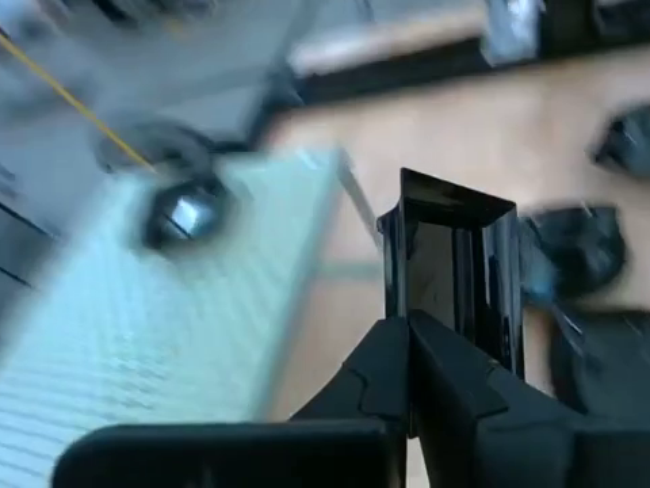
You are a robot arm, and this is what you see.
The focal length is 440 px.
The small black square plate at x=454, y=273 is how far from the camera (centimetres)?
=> Somewhere near 12.5 centimetres.
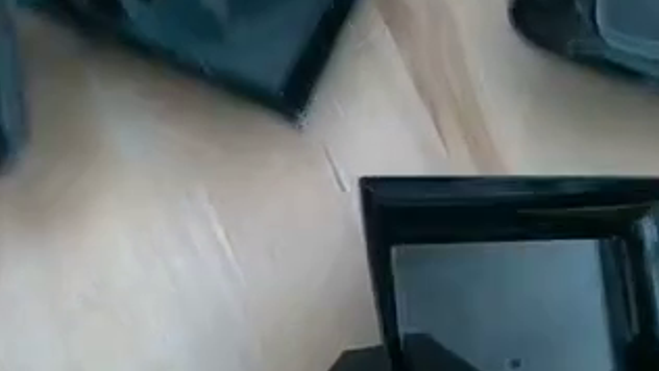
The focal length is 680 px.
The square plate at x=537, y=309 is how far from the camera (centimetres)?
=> Somewhere near 12.1 centimetres.
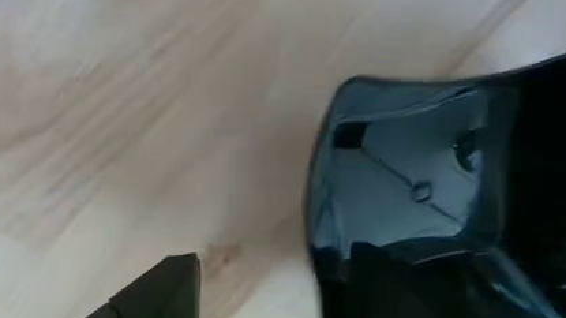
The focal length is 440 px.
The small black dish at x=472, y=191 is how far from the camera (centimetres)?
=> Somewhere near 11.9 centimetres.
